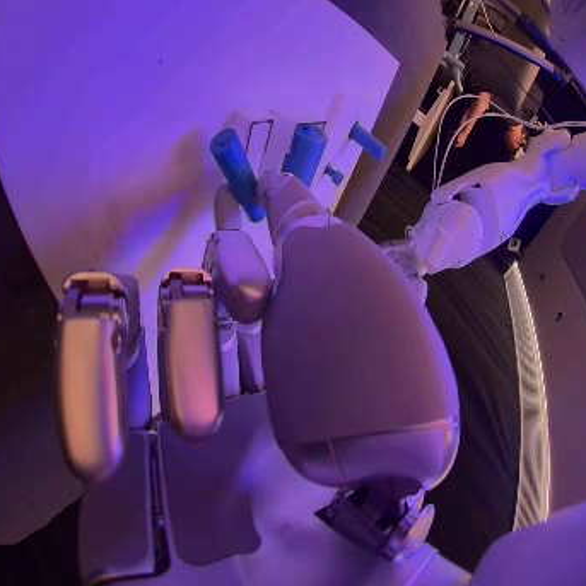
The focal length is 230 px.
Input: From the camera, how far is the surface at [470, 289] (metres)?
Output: Approximately 1.698 m.
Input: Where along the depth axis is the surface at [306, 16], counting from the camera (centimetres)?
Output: It's 9.6 cm away.
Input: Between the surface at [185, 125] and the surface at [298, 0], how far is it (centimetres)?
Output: Somewhere around 8.7 cm.
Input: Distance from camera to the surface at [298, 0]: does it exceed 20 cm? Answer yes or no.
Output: No.
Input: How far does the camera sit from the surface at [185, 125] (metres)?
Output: About 0.088 m.
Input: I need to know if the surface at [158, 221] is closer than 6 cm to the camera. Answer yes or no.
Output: No.
